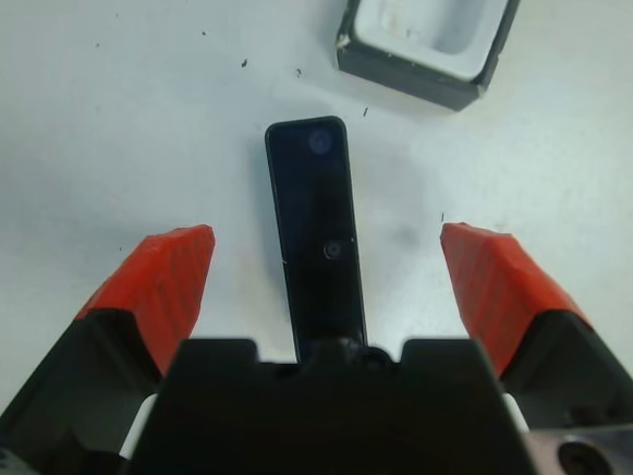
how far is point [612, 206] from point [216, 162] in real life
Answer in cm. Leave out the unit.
15.5

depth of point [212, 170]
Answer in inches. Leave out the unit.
5.0

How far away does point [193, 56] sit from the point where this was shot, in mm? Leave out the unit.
123

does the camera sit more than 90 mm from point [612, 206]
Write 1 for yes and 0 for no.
1

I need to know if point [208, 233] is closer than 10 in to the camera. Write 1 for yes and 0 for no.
1

